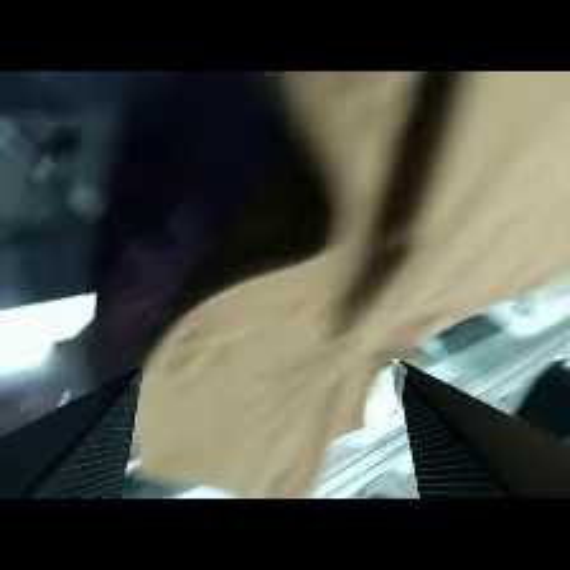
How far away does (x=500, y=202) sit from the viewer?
1.304ft

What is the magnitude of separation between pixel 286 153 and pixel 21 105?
0.10 meters

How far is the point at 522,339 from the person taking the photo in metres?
0.67

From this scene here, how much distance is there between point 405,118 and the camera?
0.888 ft

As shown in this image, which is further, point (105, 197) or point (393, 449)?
point (393, 449)

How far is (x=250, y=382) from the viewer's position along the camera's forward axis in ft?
1.04

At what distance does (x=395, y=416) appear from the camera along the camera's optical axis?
1.696ft

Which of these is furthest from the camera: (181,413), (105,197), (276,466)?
(276,466)

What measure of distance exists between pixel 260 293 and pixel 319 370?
0.10 metres

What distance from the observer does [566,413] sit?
2.362ft

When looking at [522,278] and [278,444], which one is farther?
[522,278]

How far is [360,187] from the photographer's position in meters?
0.28

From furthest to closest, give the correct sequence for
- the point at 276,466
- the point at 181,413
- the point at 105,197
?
1. the point at 276,466
2. the point at 181,413
3. the point at 105,197

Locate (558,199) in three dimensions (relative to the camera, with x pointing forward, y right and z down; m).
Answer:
(0.469, 0.225, -0.073)

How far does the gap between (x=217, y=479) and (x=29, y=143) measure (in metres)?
0.25

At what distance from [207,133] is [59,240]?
0.06 metres

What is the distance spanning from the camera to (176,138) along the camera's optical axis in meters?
0.19

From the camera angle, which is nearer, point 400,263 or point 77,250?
point 77,250

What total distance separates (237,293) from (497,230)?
0.784ft

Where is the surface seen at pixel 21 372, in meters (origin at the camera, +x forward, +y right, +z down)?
(0.209, -0.083, 0.027)

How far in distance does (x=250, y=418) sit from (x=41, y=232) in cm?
19.3

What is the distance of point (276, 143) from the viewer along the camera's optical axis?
225mm

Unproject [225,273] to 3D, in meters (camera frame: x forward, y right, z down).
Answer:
(0.251, -0.016, -0.009)
